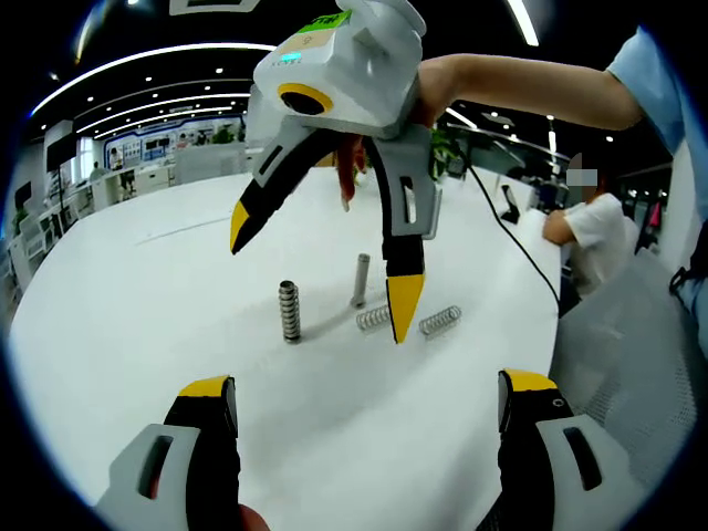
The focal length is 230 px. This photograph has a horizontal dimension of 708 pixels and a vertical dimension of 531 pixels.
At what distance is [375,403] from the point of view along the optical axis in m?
0.156

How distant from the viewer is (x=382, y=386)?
0.170 metres

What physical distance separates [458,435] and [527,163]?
547.3 cm

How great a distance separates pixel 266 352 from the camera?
181mm

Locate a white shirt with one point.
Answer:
[586,227]

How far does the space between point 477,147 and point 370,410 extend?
5.786 m

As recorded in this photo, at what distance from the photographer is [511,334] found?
9.22 inches

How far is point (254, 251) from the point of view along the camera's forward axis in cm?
32.7

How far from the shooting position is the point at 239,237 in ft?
0.594

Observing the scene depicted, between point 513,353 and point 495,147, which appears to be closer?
point 513,353

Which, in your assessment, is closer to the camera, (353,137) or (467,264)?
(353,137)

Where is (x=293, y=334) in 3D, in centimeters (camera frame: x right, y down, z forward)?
(-6.1, 5.7, 19.4)

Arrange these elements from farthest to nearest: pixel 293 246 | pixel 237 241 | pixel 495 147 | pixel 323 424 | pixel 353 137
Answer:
pixel 495 147
pixel 293 246
pixel 237 241
pixel 353 137
pixel 323 424

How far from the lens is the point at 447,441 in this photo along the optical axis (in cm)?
12.8

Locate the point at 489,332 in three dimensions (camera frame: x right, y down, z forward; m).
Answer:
(0.144, 0.072, 0.237)

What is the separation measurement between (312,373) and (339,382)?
0.074 feet

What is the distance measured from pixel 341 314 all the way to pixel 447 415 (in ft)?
0.467

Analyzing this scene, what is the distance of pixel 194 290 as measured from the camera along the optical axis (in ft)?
0.753
